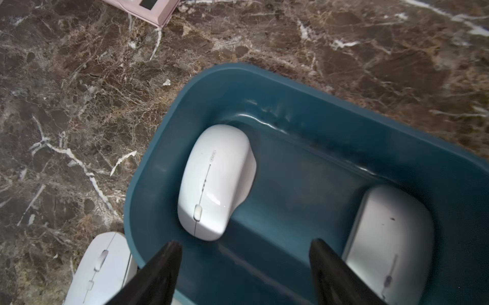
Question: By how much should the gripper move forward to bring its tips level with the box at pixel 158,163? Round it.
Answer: 6 cm along the approach axis.

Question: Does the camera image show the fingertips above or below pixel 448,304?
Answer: The fingertips appear above pixel 448,304 in the camera image.

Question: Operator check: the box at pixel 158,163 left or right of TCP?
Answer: Left, no doubt.

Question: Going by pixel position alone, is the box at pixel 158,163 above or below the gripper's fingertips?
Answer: In the camera image, the box at pixel 158,163 is above the gripper's fingertips.

